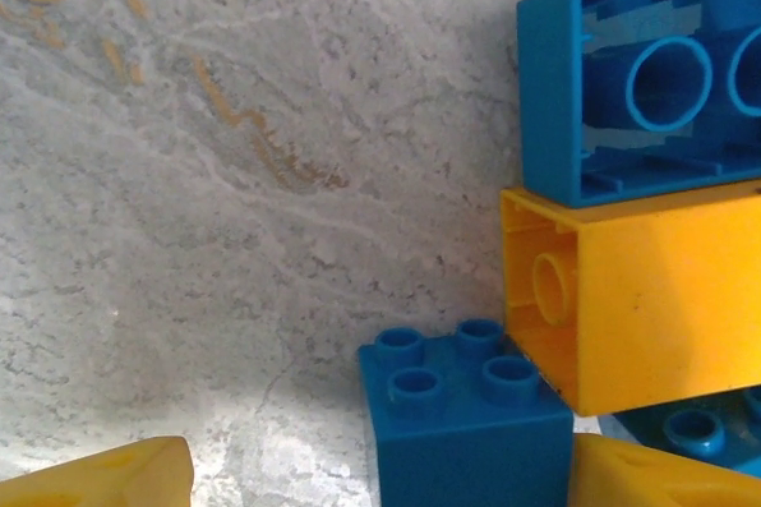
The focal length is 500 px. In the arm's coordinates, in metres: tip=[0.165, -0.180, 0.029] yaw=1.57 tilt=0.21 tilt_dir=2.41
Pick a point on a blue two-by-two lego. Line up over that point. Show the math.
Blue two-by-two lego: pixel (469, 454)
Where the gripper would land: (373, 463)
Error right in the image ≈ 0.013 m
Error up in the image ≈ 0.012 m
Image right, in the arm's axes = (cos(yaw), sin(yaw)) = (cos(1.57), sin(1.57)) = (0.001, 1.000)
Image up, in the arm's axes = (-sin(yaw), cos(yaw)) = (-1.000, 0.001)
Move = error right × image right + error up × image up = 0.013 × (0.001, 1.000) + 0.012 × (-1.000, 0.001) = (-0.012, 0.013) m
Goal = tip + move = (0.165, -0.180) + (-0.012, 0.013) = (0.153, -0.167) m
Length of the move = √((-0.012)² + 0.013²) = 0.018 m
Lined up already (within 0.02 m)? 0.018 < 0.02, so yes
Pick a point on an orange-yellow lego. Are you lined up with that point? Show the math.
Orange-yellow lego: pixel (641, 300)
Where the gripper would land: (373, 463)
Error right in the image ≈ 0.038 m
Error up in the image ≈ 0.036 m
Image right, in the arm's axes = (cos(yaw), sin(yaw)) = (cos(1.57), sin(1.57)) = (0.001, 1.000)
Image up, in the arm's axes = (-sin(yaw), cos(yaw)) = (-1.000, 0.001)
Move = error right × image right + error up × image up = 0.038 × (0.001, 1.000) + 0.036 × (-1.000, 0.001) = (-0.036, 0.038) m
Goal = tip + move = (0.165, -0.180) + (-0.036, 0.038) = (0.129, -0.142) m
Length of the move = √((-0.036)² + 0.038²) = 0.052 m
Lined up (within 0.02 m)? 0.052 ≥ 0.02, so no
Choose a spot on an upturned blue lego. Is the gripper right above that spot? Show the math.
Upturned blue lego: pixel (647, 84)
Where the gripper would land: (373, 463)
Error right in the image ≈ 0.045 m
Error up in the image ≈ 0.067 m
Image right, in the arm's axes = (cos(yaw), sin(yaw)) = (cos(1.57), sin(1.57)) = (0.001, 1.000)
Image up, in the arm's axes = (-sin(yaw), cos(yaw)) = (-1.000, 0.001)
Move = error right × image right + error up × image up = 0.045 × (0.001, 1.000) + 0.067 × (-1.000, 0.001) = (-0.067, 0.045) m
Goal = tip + move = (0.165, -0.180) + (-0.067, 0.045) = (0.098, -0.135) m
Length of the move = √((-0.067)² + 0.045²) = 0.081 m
Lined up (within 0.02 m)? 0.081 ≥ 0.02, so no
